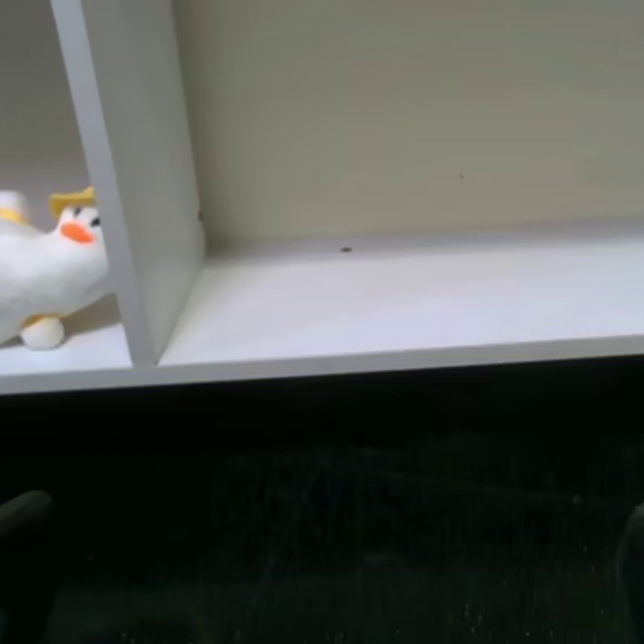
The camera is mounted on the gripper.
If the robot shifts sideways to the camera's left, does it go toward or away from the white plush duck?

Toward.

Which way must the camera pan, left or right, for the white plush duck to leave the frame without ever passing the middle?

Right.

